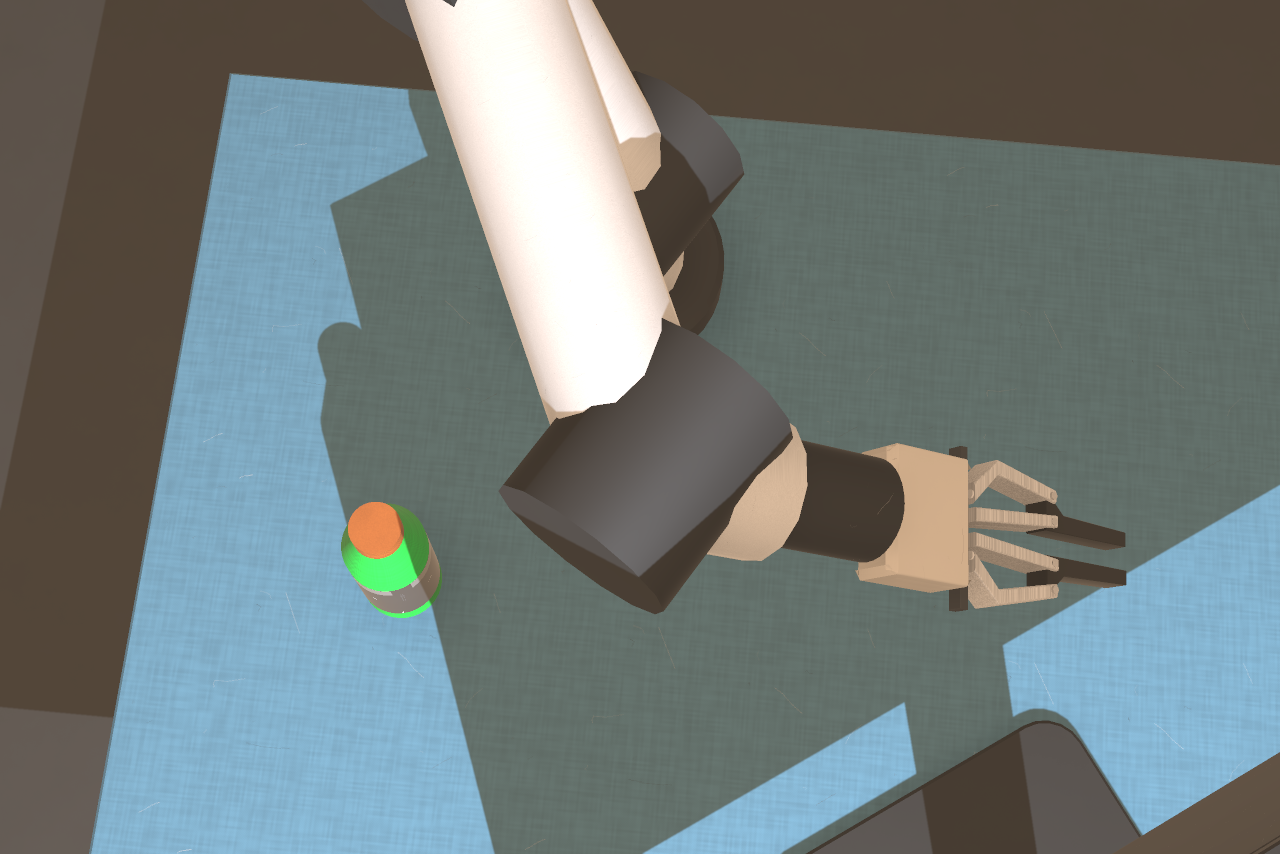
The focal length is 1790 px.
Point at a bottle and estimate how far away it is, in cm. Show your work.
Location: (391, 559)
Opposite edges: (354, 577), (428, 540)
Size in the image = sqrt((428 - 354)^2 + (577 - 540)^2) = 83 px
Physical size: about 4.7 cm
Depth = focal length * physical size / size in the image = 1790 * 4.7 / 83 = 101.4 cm
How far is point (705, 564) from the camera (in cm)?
113.4
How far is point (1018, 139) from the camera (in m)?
2.025
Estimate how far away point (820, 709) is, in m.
1.107
